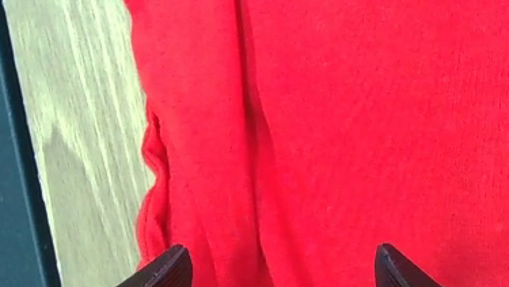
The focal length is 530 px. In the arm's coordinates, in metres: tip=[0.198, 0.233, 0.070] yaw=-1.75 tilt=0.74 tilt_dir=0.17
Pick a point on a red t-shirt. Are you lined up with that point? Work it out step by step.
Red t-shirt: at (462, 61)
Where the gripper would land if it went straight down: (329, 214)
Gap right in the picture ≈ 0.046 m
Gap up in the picture ≈ 0.055 m
Picture right, in the arm's axes = (cos(yaw), sin(yaw)) = (cos(-1.75), sin(-1.75)) = (-0.178, -0.984)
Picture up, in the arm's axes = (-sin(yaw), cos(yaw)) = (0.984, -0.178)
Move = gap right × picture right + gap up × picture up = 0.046 × (-0.178, -0.984) + 0.055 × (0.984, -0.178) = (0.046, -0.055) m
Goal = tip + move = (0.198, 0.233) + (0.046, -0.055) = (0.244, 0.178) m
Distance to move = √(0.046² + (-0.055)²) = 0.072 m
Lined up (within 0.02 m)? 0.072 ≥ 0.02, so no
